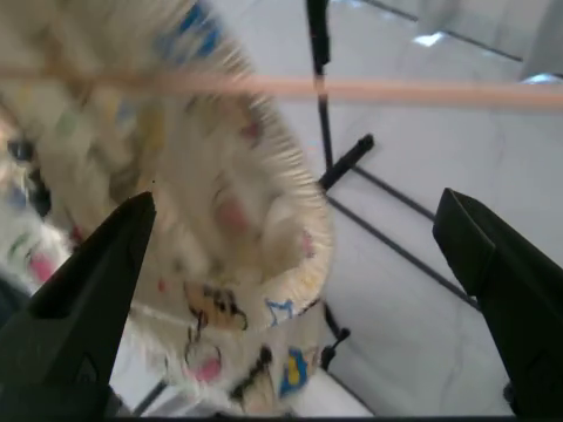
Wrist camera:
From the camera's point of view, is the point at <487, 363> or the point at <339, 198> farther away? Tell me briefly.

The point at <339, 198> is the more distant one.

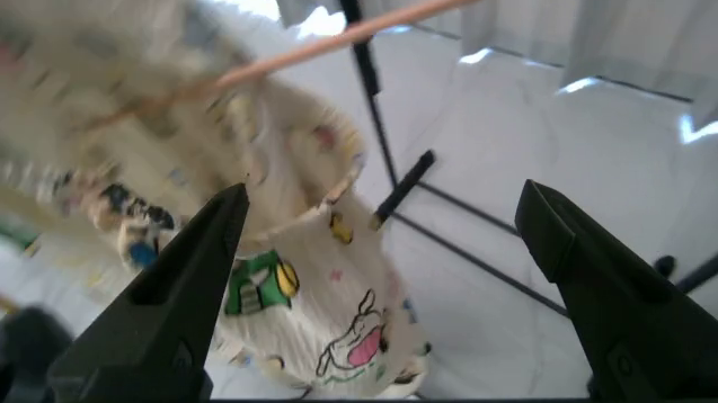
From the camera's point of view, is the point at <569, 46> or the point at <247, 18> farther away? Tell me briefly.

The point at <247, 18> is the more distant one.

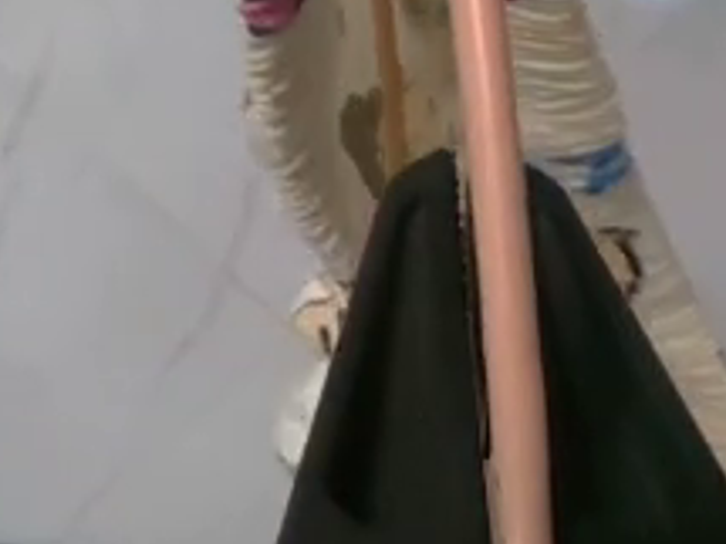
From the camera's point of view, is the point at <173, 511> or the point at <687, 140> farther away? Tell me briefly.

The point at <687, 140> is the more distant one.

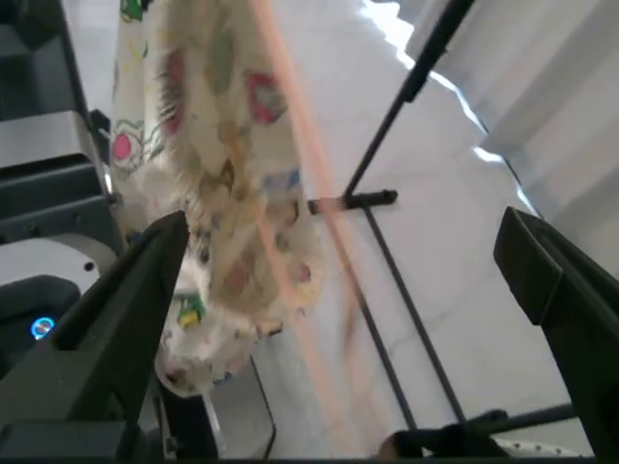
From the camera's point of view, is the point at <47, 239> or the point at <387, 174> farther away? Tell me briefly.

The point at <387, 174> is the more distant one.

